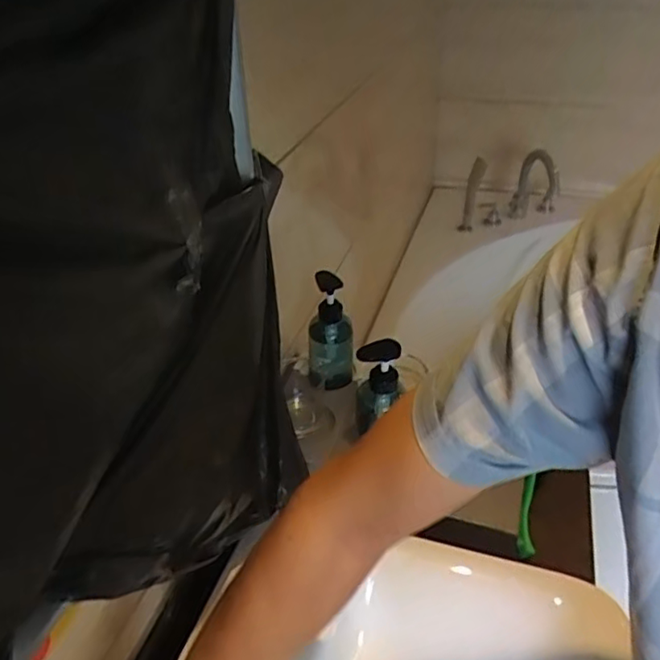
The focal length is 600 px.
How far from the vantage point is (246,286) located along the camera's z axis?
62.3cm

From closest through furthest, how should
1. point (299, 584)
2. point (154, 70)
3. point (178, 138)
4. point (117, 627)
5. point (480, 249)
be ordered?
point (154, 70) < point (299, 584) < point (178, 138) < point (117, 627) < point (480, 249)

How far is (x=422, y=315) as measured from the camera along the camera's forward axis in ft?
5.772

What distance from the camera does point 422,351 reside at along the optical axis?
5.888 feet

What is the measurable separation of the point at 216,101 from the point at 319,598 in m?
0.386

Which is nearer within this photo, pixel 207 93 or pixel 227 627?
pixel 227 627

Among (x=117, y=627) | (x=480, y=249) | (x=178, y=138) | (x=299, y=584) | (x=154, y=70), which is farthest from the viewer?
(x=480, y=249)

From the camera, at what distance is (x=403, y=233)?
83.08 inches

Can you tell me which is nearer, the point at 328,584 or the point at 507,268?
the point at 328,584

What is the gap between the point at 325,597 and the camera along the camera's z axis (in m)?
0.413

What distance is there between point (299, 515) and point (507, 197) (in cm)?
182.1

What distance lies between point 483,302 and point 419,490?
5.140 feet

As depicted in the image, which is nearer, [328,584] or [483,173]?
[328,584]

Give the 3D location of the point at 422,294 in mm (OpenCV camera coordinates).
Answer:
(267, -101, 1734)

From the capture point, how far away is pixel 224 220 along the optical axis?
55.4 centimetres

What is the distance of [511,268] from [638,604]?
1728 millimetres

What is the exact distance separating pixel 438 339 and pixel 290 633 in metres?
1.443

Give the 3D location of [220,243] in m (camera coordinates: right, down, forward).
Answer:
(-0.100, -0.079, 0.553)

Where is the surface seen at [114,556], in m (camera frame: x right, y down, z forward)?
(-0.153, 0.160, 0.427)

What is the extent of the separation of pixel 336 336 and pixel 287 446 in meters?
0.190

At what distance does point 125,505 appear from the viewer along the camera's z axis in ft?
1.409

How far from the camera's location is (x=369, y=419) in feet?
2.524

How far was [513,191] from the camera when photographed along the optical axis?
2019mm
